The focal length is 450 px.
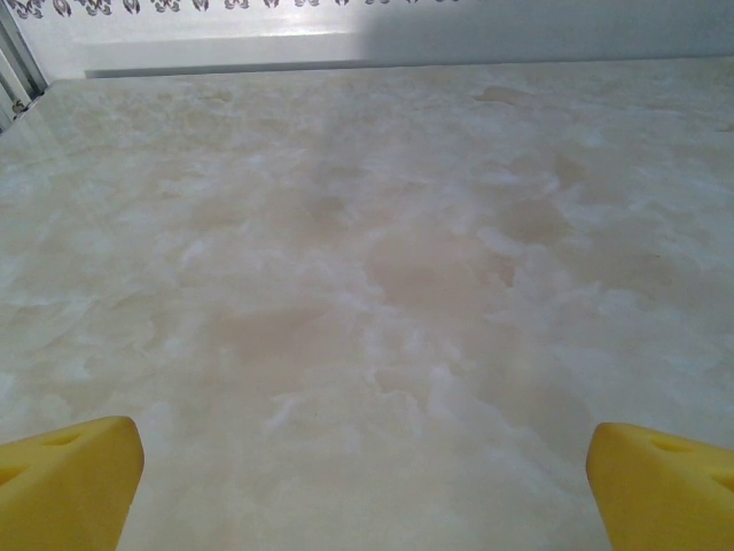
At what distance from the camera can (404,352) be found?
187mm

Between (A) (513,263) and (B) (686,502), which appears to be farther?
(A) (513,263)

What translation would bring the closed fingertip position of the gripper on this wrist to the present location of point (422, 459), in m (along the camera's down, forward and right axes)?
(0.029, 0.064, 0.021)

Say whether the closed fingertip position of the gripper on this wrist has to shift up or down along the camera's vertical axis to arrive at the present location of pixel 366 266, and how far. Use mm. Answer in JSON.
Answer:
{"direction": "up", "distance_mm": 40}

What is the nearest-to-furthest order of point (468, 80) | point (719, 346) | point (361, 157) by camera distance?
point (719, 346) → point (361, 157) → point (468, 80)

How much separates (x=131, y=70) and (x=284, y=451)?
1.340 ft

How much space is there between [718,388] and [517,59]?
1.111 ft

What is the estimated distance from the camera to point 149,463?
16.0cm

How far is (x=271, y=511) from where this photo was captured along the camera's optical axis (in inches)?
5.82

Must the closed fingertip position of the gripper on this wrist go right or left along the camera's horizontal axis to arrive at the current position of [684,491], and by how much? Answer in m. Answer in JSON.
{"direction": "right", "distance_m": 0.048}

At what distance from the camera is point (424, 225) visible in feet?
0.788

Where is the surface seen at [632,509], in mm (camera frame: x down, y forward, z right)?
(41, 80, 49)

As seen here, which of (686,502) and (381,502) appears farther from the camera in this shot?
(381,502)

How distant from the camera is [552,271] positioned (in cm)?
21.5

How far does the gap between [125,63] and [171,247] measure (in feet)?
0.920

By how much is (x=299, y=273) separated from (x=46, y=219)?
158mm

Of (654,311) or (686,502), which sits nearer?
(686,502)

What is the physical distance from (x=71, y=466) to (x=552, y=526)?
0.137 meters

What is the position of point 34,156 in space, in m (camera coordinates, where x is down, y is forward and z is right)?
(-0.083, 0.303, -0.221)

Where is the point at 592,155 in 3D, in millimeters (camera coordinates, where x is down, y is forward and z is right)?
(-77, 279, 145)

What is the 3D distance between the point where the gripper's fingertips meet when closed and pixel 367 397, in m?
0.081

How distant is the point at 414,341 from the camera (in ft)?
0.627

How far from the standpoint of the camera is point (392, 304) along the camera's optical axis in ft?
0.672

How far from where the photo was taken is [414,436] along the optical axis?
163 millimetres

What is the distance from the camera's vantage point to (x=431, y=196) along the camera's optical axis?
0.256 meters

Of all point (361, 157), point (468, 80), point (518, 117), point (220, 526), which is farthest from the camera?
point (468, 80)

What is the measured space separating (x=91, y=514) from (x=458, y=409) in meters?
0.124
